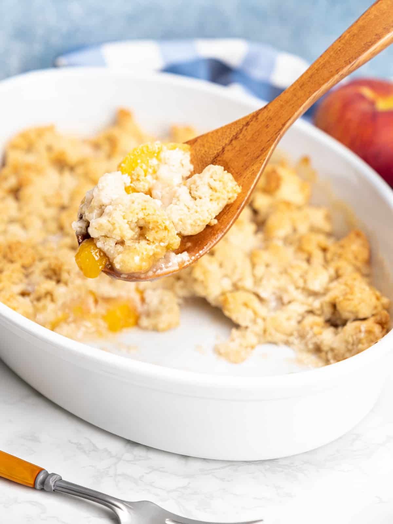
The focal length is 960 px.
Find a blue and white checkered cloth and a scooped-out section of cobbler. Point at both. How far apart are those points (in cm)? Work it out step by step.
Blue and white checkered cloth: at (199, 61), depth ≈ 72.3 cm
Scooped-out section of cobbler: at (149, 211), depth ≈ 45.1 cm
Gap across the image ≈ 12.9 cm
Depth gap = 72.3 - 45.1 = 27.2 cm
Total distance = √(gap across the image² + depth gap²) = √(12.9² + 27.2²) = 30.1 cm
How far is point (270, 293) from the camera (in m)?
0.533
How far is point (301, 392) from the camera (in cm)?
43.3
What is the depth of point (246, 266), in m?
0.544
